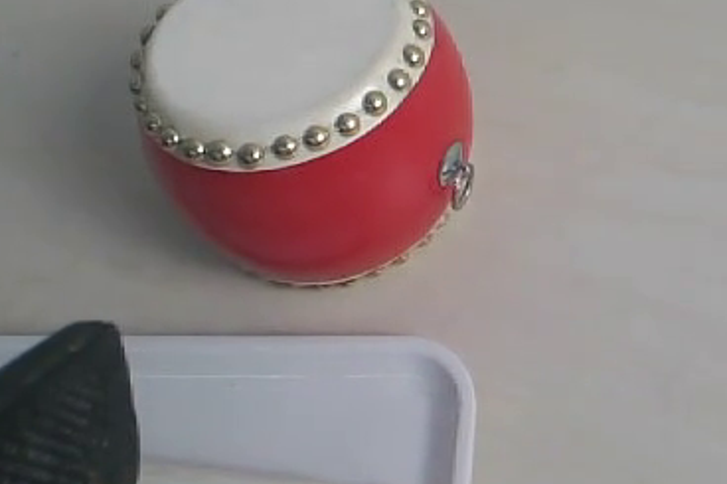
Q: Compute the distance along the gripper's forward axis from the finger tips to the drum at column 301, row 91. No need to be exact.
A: About 25 cm.
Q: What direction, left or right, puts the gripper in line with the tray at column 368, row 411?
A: Left.
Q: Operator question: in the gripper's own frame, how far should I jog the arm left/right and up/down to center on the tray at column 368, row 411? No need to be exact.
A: 5 cm left, 18 cm down.
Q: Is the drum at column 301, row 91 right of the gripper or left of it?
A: Left.
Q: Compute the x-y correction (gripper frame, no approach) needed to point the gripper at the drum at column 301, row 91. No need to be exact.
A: 8 cm left, 5 cm down.
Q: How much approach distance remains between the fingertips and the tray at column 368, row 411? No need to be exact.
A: About 23 cm.
